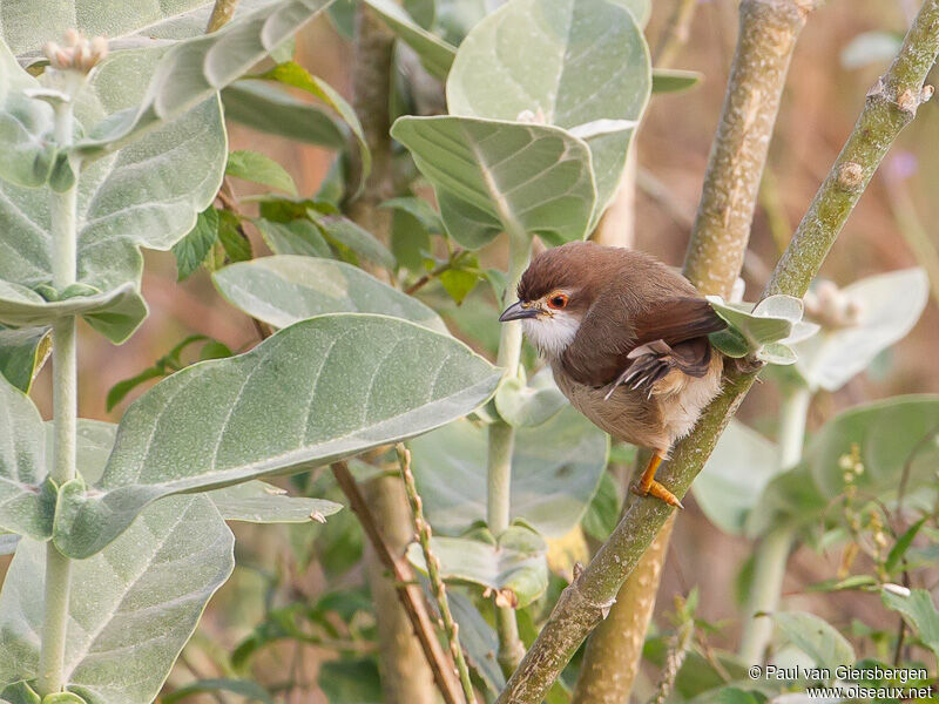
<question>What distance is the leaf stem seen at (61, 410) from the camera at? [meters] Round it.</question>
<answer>0.49 m.</answer>
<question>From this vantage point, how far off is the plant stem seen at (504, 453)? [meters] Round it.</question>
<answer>0.62 m.</answer>
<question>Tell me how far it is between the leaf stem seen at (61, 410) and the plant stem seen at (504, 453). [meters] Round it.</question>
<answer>0.19 m.</answer>
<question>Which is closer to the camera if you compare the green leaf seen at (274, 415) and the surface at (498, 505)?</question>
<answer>The green leaf seen at (274, 415).</answer>
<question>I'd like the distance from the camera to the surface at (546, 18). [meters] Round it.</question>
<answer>0.63 m.</answer>
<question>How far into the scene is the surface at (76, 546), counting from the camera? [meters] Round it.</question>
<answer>0.48 m.</answer>
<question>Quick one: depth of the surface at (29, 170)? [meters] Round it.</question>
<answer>0.48 m.</answer>
